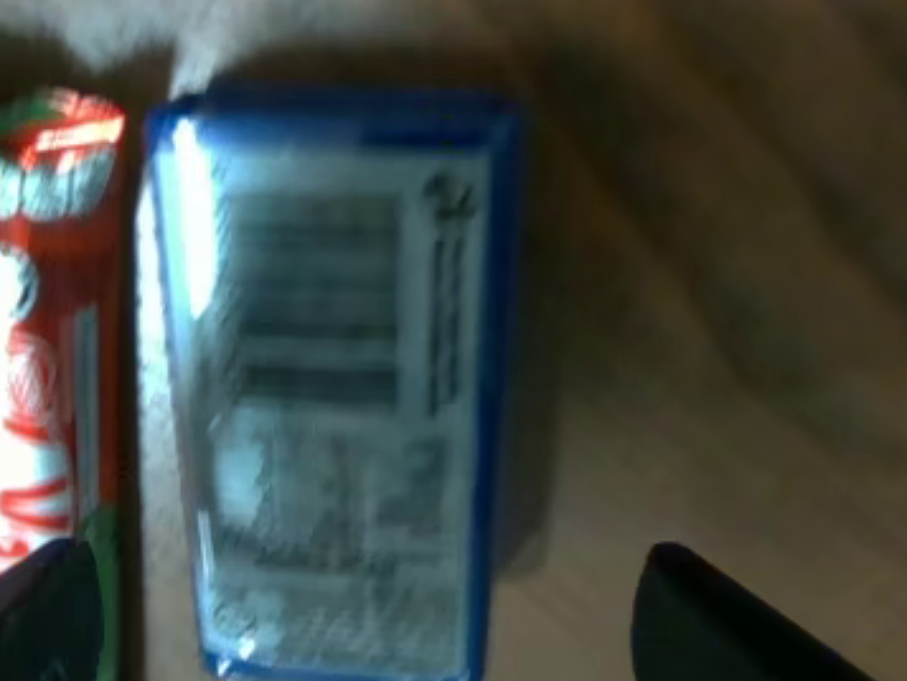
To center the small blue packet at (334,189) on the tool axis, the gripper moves 0.2 centimeters to the left and 4.5 centimeters up.
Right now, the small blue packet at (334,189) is 4.6 centimeters from the gripper tips.
